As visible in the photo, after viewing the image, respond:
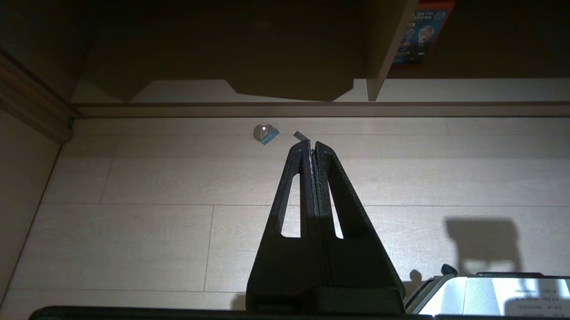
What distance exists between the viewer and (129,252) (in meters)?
0.68

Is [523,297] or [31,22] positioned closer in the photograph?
[523,297]

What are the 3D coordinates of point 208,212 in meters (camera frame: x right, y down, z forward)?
(-0.191, 0.123, 0.715)

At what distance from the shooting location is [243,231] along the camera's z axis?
0.70 metres

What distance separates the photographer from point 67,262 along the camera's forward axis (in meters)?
0.68

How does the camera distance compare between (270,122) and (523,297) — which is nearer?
(523,297)

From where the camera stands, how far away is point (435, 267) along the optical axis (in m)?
0.66

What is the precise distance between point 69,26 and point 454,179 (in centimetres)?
105.9

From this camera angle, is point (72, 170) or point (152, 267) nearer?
point (152, 267)

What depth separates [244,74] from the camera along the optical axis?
0.78m

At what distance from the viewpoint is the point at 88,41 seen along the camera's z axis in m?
0.81

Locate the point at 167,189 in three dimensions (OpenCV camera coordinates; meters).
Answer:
(-0.301, 0.070, 0.740)

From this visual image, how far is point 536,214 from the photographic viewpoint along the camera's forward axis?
0.69 meters

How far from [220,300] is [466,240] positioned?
0.58 meters

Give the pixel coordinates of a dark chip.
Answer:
(299, 134)

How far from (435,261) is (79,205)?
0.87 meters

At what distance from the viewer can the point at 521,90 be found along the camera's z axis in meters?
0.74

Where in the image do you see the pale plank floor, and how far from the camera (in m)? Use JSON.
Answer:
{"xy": [133, 230], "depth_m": 0.703}

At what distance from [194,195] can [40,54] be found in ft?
1.57
